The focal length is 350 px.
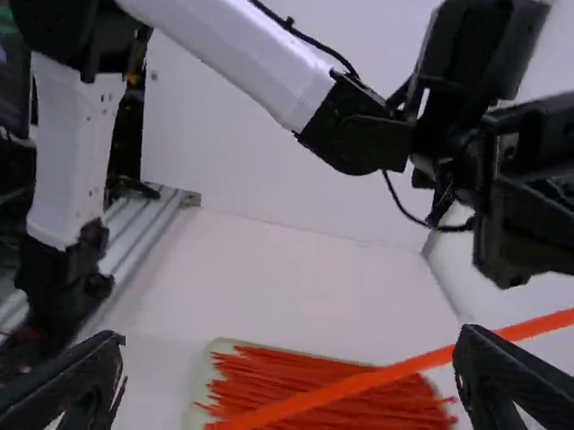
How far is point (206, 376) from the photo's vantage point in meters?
0.490

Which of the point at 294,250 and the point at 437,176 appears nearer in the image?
the point at 437,176

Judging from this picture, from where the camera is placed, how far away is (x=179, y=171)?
875 millimetres

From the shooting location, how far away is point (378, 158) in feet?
0.841

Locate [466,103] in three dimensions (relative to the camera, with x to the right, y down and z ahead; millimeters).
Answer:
(121, -79, 237)

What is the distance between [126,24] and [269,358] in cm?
46.3

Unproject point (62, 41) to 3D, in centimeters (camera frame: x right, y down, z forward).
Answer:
(-17.3, -13.6, 26.7)

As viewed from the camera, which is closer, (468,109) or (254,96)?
(468,109)

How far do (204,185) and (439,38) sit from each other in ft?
2.390

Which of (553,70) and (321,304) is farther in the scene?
(553,70)

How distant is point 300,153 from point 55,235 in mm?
578

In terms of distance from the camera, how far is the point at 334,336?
2.030 feet

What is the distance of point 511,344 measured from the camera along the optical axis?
78 millimetres

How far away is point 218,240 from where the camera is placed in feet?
2.625

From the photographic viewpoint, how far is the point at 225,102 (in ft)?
2.611

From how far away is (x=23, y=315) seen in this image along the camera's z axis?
0.442 m

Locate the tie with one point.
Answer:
(386, 378)

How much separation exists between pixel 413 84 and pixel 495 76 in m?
0.053
